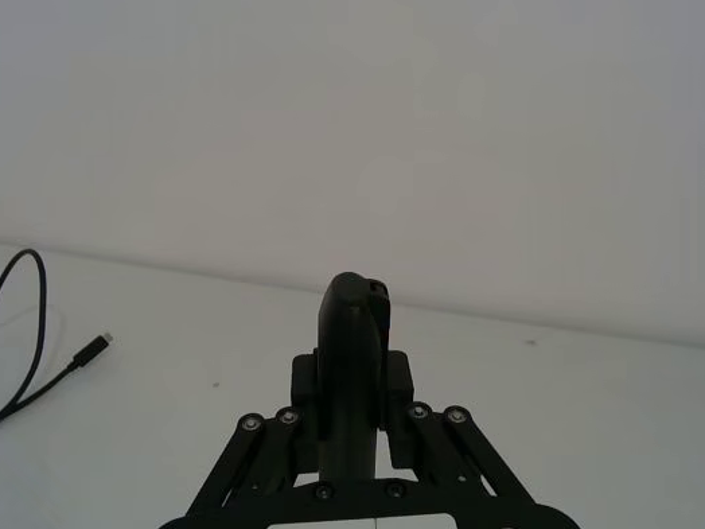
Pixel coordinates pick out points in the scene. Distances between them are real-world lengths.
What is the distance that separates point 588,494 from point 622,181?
0.932 feet

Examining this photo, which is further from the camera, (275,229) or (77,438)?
(275,229)

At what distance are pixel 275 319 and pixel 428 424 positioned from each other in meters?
0.42

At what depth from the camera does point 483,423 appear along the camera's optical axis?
1.474 ft

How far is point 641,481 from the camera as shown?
1.347 ft

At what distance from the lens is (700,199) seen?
1.648 ft

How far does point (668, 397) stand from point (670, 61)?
296 millimetres

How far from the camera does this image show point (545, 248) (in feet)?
1.81

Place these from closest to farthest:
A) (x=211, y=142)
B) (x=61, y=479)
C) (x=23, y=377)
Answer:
(x=61, y=479) → (x=23, y=377) → (x=211, y=142)

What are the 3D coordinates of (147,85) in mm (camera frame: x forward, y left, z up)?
(541, 215, 187)

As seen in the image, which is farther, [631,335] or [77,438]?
[631,335]

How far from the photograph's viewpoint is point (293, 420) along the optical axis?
0.15m

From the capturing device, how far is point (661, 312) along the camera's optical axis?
22.24 inches

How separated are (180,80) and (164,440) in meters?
0.35

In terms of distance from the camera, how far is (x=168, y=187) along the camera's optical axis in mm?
596

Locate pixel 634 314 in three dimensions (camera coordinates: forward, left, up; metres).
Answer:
(0.572, -0.299, -0.053)

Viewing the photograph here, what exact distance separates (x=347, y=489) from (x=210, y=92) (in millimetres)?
497

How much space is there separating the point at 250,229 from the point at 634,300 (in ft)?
1.38

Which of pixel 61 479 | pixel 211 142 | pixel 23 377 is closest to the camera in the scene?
pixel 61 479

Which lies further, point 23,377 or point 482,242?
point 482,242

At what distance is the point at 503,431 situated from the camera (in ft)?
1.46

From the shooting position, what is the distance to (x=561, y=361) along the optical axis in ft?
1.72

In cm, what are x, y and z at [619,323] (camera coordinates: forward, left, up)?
(57.9, -28.7, -6.4)
